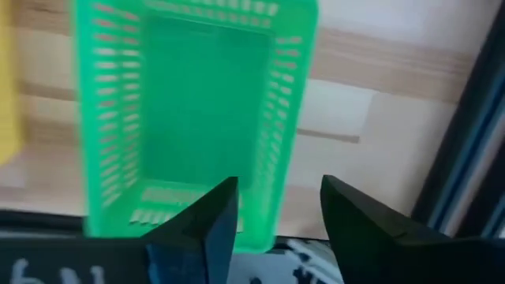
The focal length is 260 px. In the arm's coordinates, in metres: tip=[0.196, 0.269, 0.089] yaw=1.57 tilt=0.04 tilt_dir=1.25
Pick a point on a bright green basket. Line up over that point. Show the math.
Bright green basket: pixel (193, 64)
Spot straight below the gripper: (267, 126)
Gap right in the image ≈ -0.052 m
Gap up in the image ≈ 0.044 m
Image right, in the arm's axes = (cos(yaw), sin(yaw)) = (cos(1.57), sin(1.57)) = (0.001, 1.000)
Image up, in the arm's axes = (-sin(yaw), cos(yaw)) = (-1.000, 0.001)
Move = gap right × image right + gap up × image up = -0.052 × (0.001, 1.000) + 0.044 × (-1.000, 0.001) = (-0.044, -0.052) m
Goal = tip + move = (0.196, 0.269) + (-0.044, -0.052) = (0.152, 0.217) m
Distance to move = √((-0.044)² + (-0.052)²) = 0.068 m
Lined up before the move (within 0.02 m)? 0.068 ≥ 0.02, so no
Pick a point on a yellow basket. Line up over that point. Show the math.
Yellow basket: pixel (9, 110)
Spot straight below the gripper: (267, 126)
Gap right in the image ≈ -0.179 m
Gap up in the image ≈ 0.015 m
Image right, in the arm's axes = (cos(yaw), sin(yaw)) = (cos(1.57), sin(1.57)) = (0.001, 1.000)
Image up, in the arm's axes = (-sin(yaw), cos(yaw)) = (-1.000, 0.001)
Move = gap right × image right + gap up × image up = -0.179 × (0.001, 1.000) + 0.015 × (-1.000, 0.001) = (-0.015, -0.179) m
Goal = tip + move = (0.196, 0.269) + (-0.015, -0.179) = (0.181, 0.090) m
Distance to move = √((-0.015)² + (-0.179)²) = 0.180 m
Lined up before the move (within 0.02 m)? 0.180 ≥ 0.02, so no
